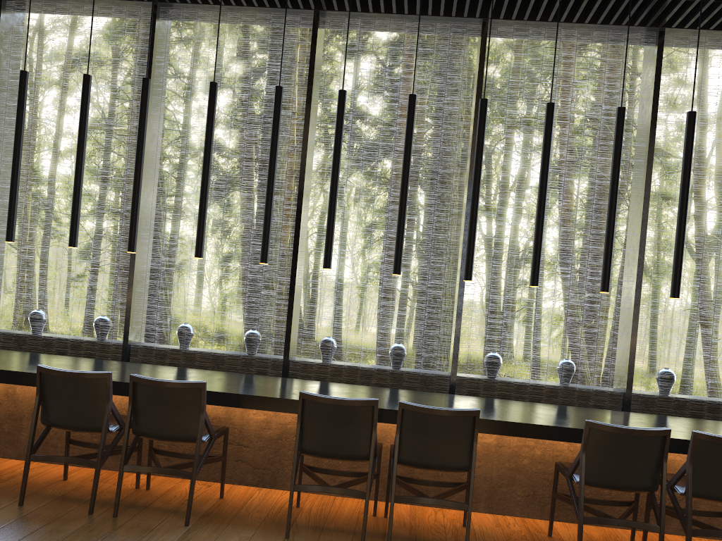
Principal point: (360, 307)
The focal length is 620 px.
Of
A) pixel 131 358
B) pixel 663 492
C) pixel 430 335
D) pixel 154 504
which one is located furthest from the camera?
pixel 430 335

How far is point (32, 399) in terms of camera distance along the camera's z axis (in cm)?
454

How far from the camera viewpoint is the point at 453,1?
5.28 m

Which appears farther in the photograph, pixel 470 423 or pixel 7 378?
pixel 7 378

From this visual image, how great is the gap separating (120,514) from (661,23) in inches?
220

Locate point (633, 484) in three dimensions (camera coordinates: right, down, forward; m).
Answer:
(1.52, 0.99, 3.49)

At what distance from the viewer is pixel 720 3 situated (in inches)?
192

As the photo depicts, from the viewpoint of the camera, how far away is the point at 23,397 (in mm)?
4544

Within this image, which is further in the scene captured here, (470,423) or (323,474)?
(323,474)

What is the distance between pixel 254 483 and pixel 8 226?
2.60 metres

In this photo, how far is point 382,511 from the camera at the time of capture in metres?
4.12

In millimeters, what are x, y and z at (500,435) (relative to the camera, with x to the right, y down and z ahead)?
(956, 877, 4264)

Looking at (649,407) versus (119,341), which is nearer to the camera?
(649,407)

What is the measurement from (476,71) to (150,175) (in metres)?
3.11

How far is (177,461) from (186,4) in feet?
13.3

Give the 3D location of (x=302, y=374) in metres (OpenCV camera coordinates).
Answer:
(-0.53, 0.61, 5.66)

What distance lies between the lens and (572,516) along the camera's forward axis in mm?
4225

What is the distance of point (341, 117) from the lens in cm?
438

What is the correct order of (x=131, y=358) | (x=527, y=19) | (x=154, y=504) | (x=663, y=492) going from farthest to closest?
(x=131, y=358), (x=527, y=19), (x=154, y=504), (x=663, y=492)

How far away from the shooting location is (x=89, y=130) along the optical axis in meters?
5.82

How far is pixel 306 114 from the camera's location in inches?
220

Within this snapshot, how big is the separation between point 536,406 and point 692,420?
3.84ft

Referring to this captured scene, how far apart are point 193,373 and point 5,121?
3354 millimetres
